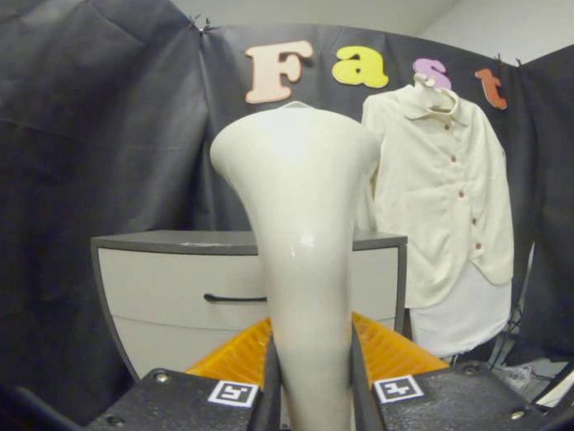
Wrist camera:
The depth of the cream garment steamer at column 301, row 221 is eleven centimetres.
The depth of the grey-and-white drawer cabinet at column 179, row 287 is thirty-seven centimetres.
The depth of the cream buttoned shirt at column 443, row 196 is fifty-four centimetres.
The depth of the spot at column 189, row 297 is thirty-seven centimetres.
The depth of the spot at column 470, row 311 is forty-nine centimetres.
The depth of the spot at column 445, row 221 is fifty-three centimetres.
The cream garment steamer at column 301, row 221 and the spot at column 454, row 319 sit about fifty-nine centimetres from each other.
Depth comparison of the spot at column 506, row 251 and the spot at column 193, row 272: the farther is the spot at column 506, row 251.
